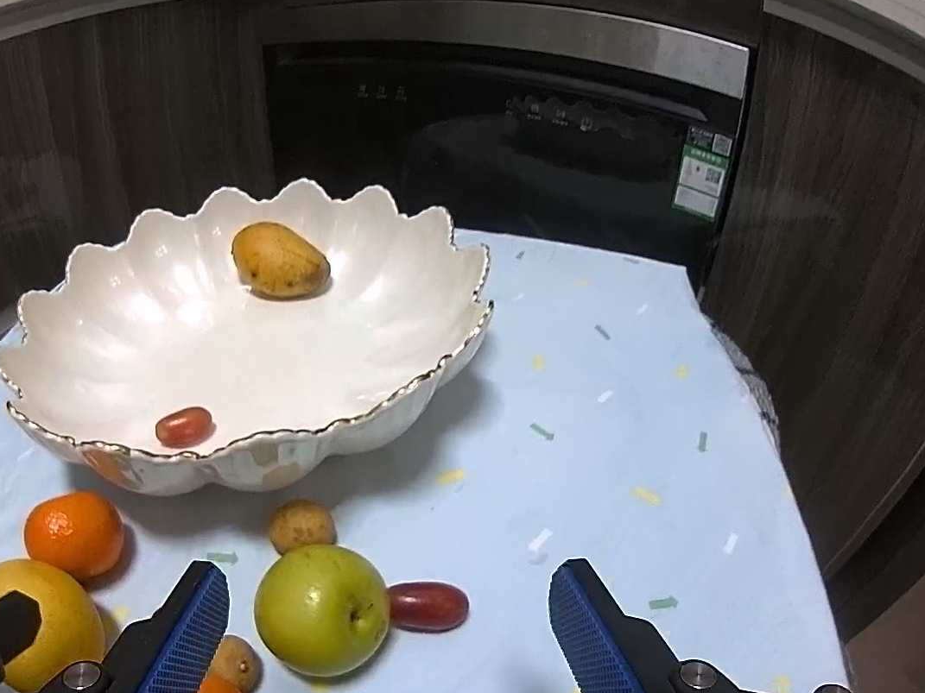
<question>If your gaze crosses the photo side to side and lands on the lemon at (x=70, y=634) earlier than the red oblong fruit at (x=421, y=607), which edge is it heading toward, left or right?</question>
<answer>right</answer>
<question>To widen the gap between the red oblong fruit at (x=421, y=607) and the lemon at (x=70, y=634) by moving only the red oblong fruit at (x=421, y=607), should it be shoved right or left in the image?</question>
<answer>right</answer>
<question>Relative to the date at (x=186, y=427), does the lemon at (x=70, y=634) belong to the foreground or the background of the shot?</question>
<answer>the foreground</answer>
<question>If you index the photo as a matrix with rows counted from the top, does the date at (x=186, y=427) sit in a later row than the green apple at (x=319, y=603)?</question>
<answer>no</answer>
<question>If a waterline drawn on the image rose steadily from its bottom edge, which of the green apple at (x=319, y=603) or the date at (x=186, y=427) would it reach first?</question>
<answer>the green apple</answer>
